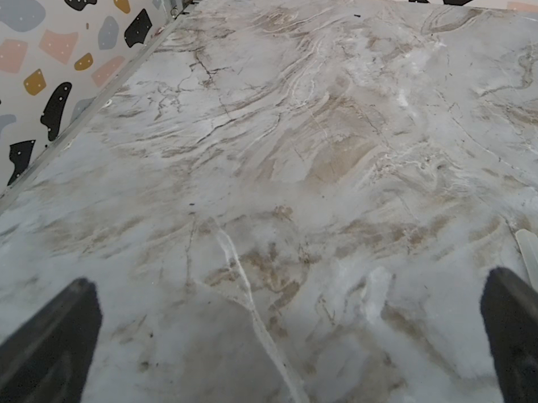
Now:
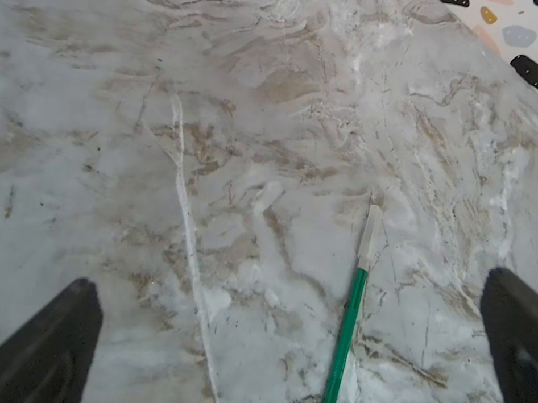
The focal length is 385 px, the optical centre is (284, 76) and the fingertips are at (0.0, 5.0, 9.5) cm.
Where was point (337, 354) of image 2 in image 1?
out of view
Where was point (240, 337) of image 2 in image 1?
out of view
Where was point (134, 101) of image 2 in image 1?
[177, 260]
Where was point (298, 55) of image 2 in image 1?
[336, 125]
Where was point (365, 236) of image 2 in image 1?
[534, 278]
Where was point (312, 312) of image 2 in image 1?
out of view
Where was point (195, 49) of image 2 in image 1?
[225, 175]
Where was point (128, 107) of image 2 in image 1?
[173, 270]
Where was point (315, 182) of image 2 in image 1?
[428, 243]
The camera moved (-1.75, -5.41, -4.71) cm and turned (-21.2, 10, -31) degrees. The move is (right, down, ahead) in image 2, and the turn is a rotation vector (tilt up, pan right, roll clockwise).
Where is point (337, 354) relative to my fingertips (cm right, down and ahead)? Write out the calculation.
Same point in image 1: out of view, so can't triangulate
Estimated depth ≈ 25.7 cm
Right of the camera ≈ 3.6 cm
Down from the camera ≈ 17.4 cm
Offset = (right, down, depth) - fingertips = (3.6, 17.4, 25.7) - (0.0, 5.0, 9.5) = (3.6, 12.4, 16.2) cm
Would closing now pinch that exact spot? no
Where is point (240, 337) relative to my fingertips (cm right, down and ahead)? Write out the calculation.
Same point in image 1: out of view, so can't triangulate
Estimated depth ≈ 23.9 cm
Right of the camera ≈ -2.7 cm
Down from the camera ≈ 15.2 cm
Offset = (right, down, depth) - fingertips = (-2.7, 15.2, 23.9) - (0.0, 5.0, 9.5) = (-2.7, 10.2, 14.4) cm
Would closing now pinch that exact spot? no
